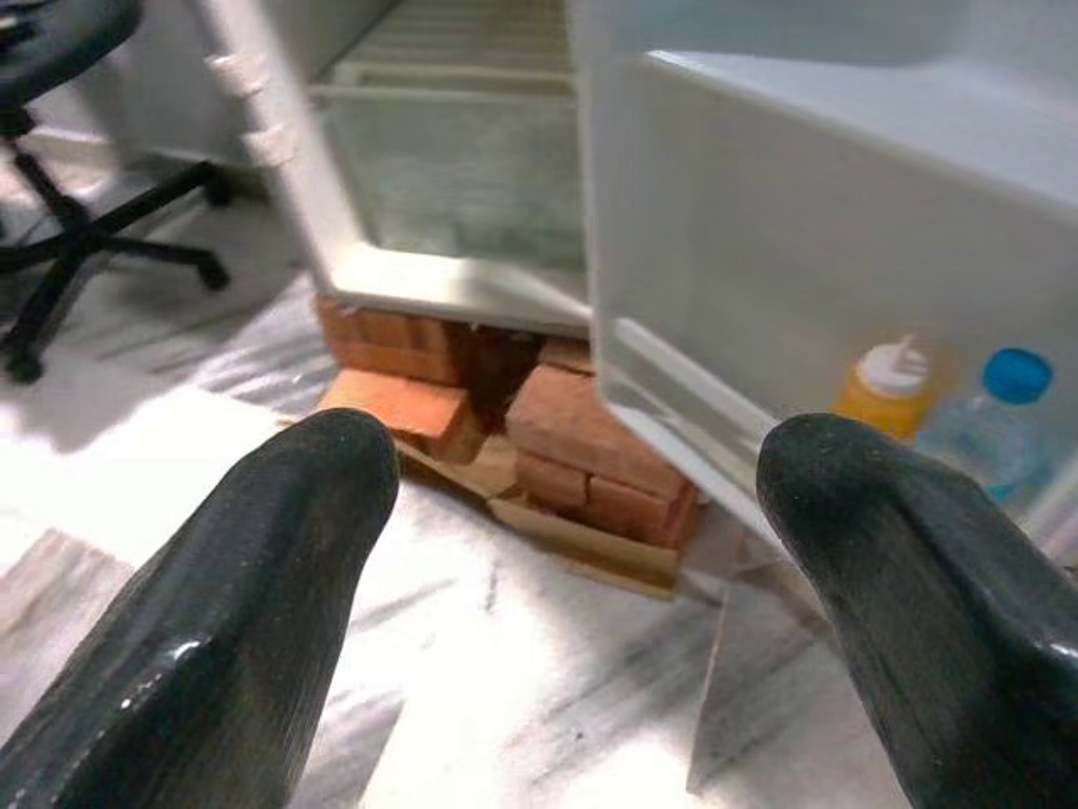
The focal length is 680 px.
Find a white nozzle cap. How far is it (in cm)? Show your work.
Position in the image: (893, 369)
Edge pixels: (885, 345), (902, 398)
Apparent span = √((902 - 885)² + (398 - 345)²) = 56 px
True span ≈ 3.5 cm
Distance = focal length · true span / apparent span = 680 · 3.5 / 56 = 42.5 cm
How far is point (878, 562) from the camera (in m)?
0.074
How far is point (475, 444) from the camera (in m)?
1.035
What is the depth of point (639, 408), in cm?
62.2
